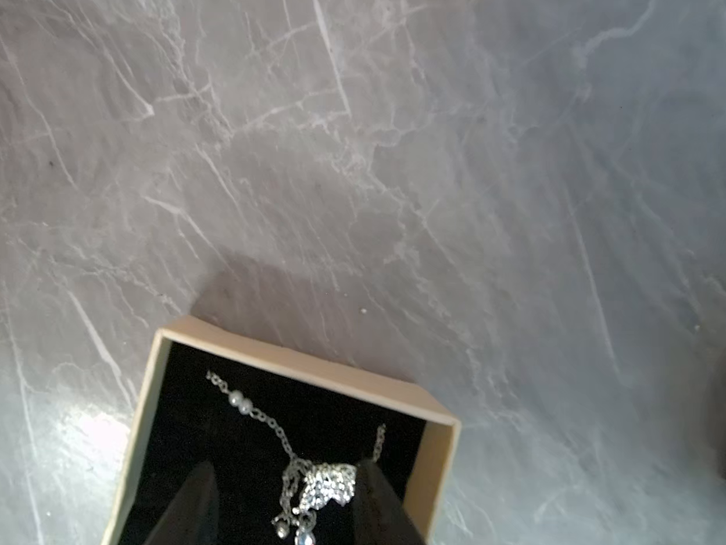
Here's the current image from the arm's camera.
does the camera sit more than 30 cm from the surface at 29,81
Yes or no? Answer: No.
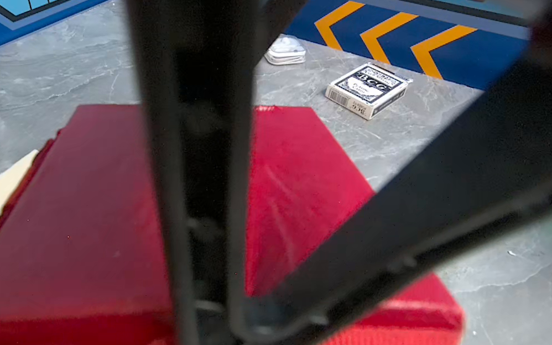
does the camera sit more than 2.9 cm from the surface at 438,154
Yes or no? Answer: Yes.
